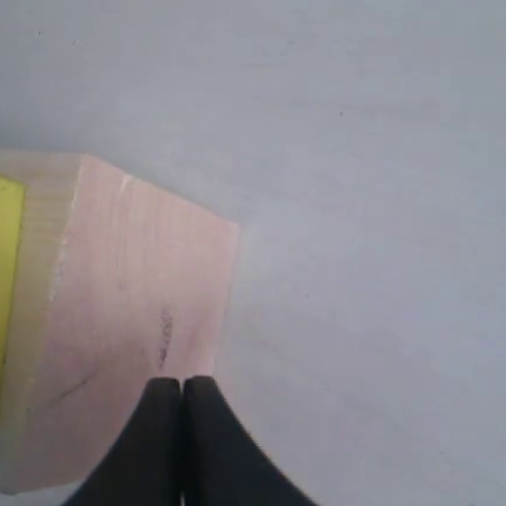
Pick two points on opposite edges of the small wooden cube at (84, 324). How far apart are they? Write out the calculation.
Real span ≈ 7.9 cm
Edge pixels: (73, 480), (96, 159)
Span in pixels = √((96 - 73)² + (480 - 159)²) = 322 px
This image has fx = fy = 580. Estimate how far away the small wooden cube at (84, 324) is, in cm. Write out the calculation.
Depth = focal length · real span / span in pixels = 580 · 7.9 / 322 = 14.2 cm
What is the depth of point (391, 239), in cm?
17.0
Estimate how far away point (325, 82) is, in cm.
19.1
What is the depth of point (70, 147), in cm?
25.3
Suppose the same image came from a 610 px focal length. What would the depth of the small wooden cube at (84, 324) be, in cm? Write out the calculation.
Depth = focal length · real span / span in pixels = 610 · 7.9 / 322 = 15.0 cm
